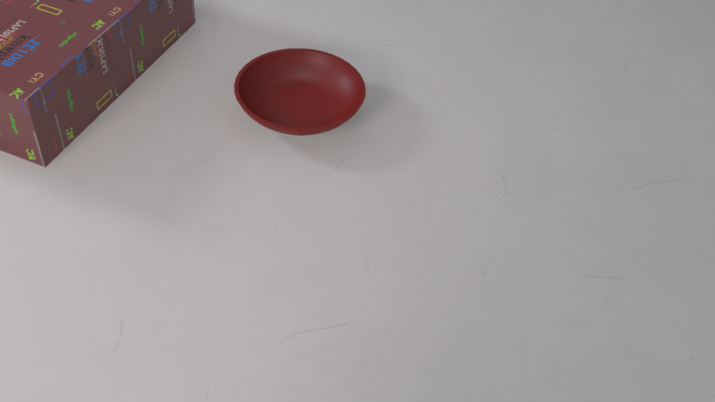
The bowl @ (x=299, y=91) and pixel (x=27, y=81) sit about 0.194 meters from each other.
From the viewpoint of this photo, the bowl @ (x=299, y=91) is 0.615 meters away.
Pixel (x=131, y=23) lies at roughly 0.584 meters from the camera.
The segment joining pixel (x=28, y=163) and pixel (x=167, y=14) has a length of 0.163 meters.
